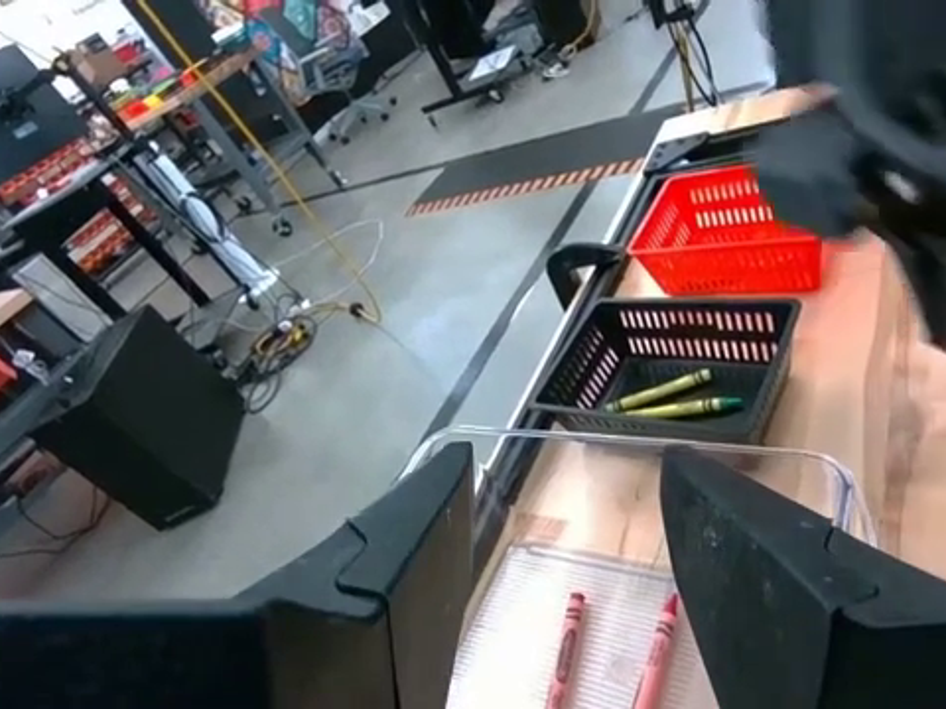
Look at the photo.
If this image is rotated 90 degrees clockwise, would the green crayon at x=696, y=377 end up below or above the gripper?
below

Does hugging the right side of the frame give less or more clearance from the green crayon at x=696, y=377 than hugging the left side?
less

